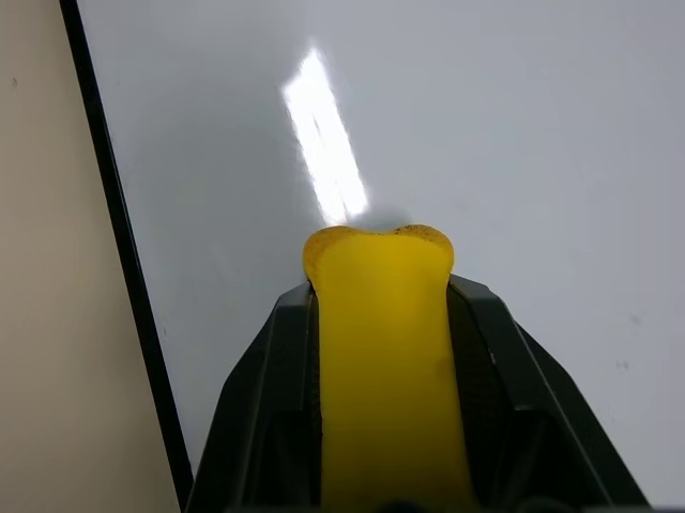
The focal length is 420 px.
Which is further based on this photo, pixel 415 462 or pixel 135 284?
pixel 135 284

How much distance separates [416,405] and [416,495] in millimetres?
14

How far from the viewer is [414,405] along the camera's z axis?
0.244 ft

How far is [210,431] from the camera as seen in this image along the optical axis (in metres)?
0.060

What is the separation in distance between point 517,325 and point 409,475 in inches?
1.27

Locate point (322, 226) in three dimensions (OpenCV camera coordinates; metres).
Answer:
(-0.004, -0.008, 0.114)

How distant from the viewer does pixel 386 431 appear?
0.073 metres

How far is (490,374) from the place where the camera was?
0.067 metres

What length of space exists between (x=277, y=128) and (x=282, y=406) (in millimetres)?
81

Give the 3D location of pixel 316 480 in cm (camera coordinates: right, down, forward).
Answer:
(-0.3, 3.6, 6.8)

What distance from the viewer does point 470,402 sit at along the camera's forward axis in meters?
0.072

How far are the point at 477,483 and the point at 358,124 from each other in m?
0.093

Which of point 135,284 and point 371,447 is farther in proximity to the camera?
point 135,284

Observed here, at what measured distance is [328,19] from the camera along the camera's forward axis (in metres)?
0.122

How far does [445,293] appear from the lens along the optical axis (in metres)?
0.089

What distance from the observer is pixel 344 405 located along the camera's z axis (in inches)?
2.94

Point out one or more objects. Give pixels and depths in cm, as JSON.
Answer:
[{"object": "eraser", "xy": [383, 352], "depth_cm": 7.9}]
